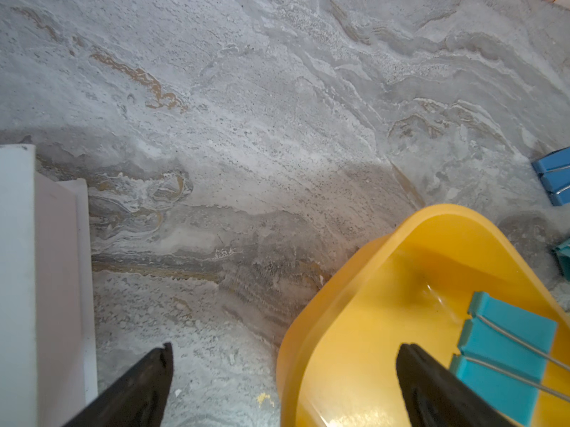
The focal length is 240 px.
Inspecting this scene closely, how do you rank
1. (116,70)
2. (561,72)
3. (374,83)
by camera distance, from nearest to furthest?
1. (116,70)
2. (374,83)
3. (561,72)

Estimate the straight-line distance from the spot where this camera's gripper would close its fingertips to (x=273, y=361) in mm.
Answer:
70

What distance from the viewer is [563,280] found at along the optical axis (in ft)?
0.75

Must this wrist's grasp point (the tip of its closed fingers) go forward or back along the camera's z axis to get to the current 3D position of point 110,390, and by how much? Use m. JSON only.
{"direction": "back", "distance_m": 0.022}

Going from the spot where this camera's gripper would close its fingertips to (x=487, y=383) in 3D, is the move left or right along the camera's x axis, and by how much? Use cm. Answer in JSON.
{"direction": "right", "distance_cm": 10.3}

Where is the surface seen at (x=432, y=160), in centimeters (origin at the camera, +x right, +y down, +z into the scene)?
(13.3, -4.5, 21.6)

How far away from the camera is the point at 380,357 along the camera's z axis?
6.59 inches

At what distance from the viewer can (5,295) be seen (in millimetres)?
96

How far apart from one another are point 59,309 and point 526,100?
435 millimetres

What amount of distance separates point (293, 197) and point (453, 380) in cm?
12.8

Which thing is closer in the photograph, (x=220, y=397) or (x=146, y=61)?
(x=220, y=397)

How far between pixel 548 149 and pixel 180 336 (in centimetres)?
39.1

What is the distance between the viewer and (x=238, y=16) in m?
0.20

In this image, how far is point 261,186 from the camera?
173 mm

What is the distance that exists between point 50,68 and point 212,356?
0.20 meters

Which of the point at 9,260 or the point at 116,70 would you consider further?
the point at 116,70

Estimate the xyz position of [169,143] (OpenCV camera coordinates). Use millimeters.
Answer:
(-78, -44, 163)

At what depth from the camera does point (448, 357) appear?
0.18 meters

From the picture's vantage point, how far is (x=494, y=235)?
0.13 metres

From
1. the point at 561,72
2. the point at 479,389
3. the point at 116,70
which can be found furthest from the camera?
the point at 561,72

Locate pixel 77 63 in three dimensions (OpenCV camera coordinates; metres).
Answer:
(-0.137, -0.093, 0.159)

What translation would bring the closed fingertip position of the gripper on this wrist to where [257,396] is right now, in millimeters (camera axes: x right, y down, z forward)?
(-18, 55, 53)

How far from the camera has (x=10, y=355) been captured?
92mm

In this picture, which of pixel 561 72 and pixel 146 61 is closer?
pixel 146 61

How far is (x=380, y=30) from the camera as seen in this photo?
9.09 inches

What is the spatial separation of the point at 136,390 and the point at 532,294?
7.57 inches

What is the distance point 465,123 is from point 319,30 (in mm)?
164
